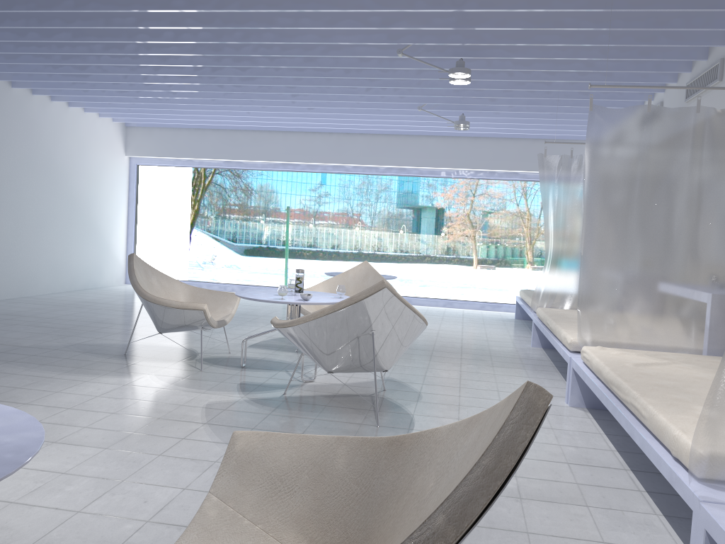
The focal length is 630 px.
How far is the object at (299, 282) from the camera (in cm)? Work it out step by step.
Edge pixels: (300, 268), (299, 293)
Actual size ≈ 17.4 cm
Apparent size = sqrt((300 - 299)^2 + (293 - 268)^2) = 25 px
Depth = focal length * actual size / apparent size = 630 * 17.4 / 25 = 438.5 cm
